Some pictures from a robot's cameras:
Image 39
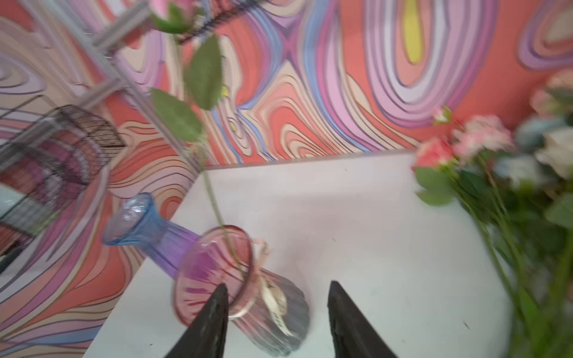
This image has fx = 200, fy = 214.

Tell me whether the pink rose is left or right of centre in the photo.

Right

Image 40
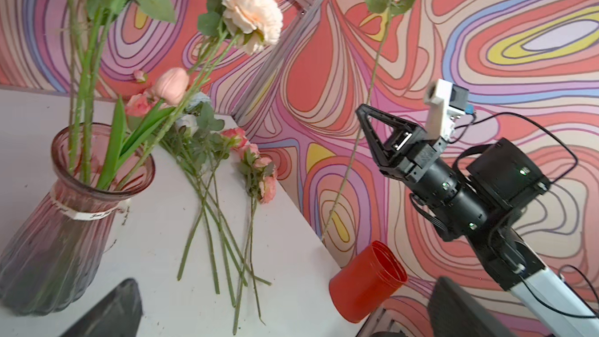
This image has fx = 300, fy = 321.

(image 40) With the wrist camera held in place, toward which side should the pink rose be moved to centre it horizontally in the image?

Right

